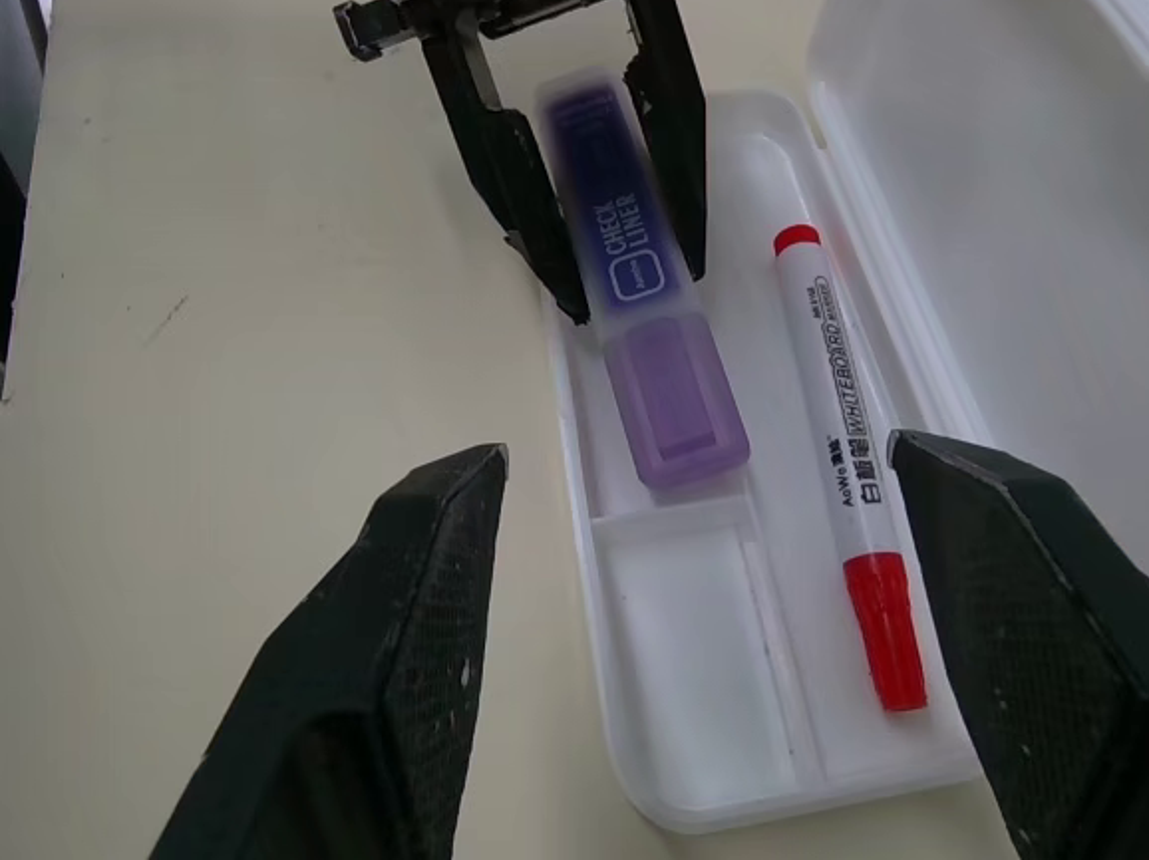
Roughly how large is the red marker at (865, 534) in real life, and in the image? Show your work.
Actual size ~ 12.4 cm
Edges: (795, 225), (906, 709)
Apparent size = sqrt((906 - 795)**2 + (709 - 225)**2) = 497 px
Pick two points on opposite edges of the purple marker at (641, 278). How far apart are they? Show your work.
Actual size ~ 2.4 cm
Edges: (589, 296), (684, 265)
Apparent size = sqrt((684 - 589)**2 + (296 - 265)**2) = 100 px
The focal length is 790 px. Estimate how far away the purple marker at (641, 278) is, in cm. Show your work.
Depth = focal length * actual size / apparent size = 790 * 2.4 / 100 = 19.0 cm
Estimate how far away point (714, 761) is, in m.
0.157
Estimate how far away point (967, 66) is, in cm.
16.7
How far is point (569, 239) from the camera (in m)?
0.195
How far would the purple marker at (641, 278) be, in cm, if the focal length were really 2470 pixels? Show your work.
Depth = focal length * actual size / apparent size = 2470 * 2.4 / 100 = 59.3 cm
